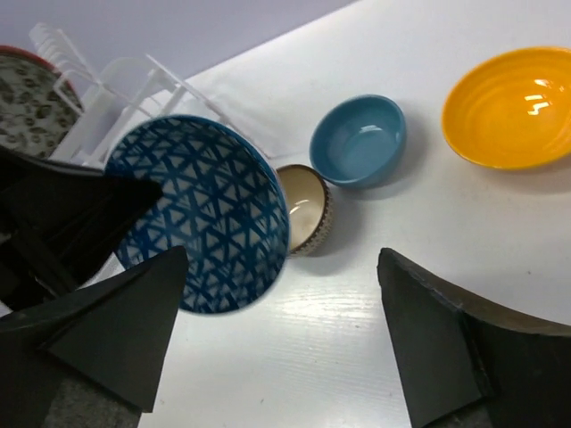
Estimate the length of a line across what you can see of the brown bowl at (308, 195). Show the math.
Physical size ≈ 10.0 cm
Edges: (301, 165), (314, 250)
Size in the image = √((314 − 301)² + (250 − 165)²) = 86 px
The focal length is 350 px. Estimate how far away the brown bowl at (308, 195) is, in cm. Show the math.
Depth = focal length × physical size ÷ size in the image = 350 × 10.0 ÷ 86 = 40.7 cm
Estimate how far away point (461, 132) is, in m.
0.35
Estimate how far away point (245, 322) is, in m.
0.44
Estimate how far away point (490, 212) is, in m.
0.34
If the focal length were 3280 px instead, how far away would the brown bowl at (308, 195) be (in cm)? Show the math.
Depth = focal length × physical size ÷ size in the image = 3280 × 10.0 ÷ 86 = 381.4 cm
